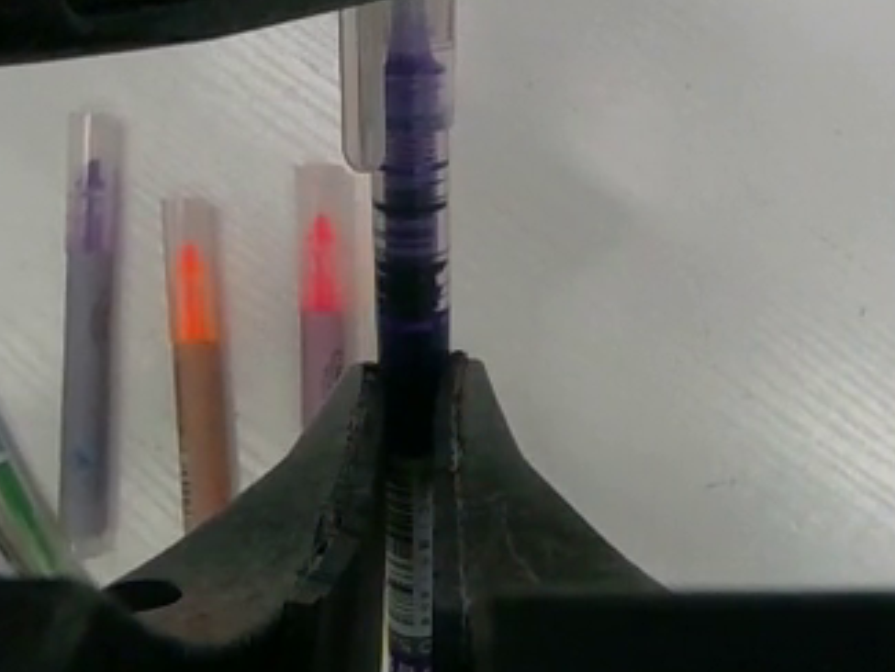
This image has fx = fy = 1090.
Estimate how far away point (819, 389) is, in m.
0.27
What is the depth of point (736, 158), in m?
0.28
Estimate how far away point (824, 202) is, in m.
0.27
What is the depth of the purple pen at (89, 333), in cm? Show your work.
True span ≈ 11.9 cm
Opposite edges: (86, 555), (93, 114)
Apparent span = sqrt((93 - 86)^2 + (555 - 114)^2) = 441 px
Depth = focal length * true span / apparent span = 1090 * 11.9 / 441 = 29.4 cm
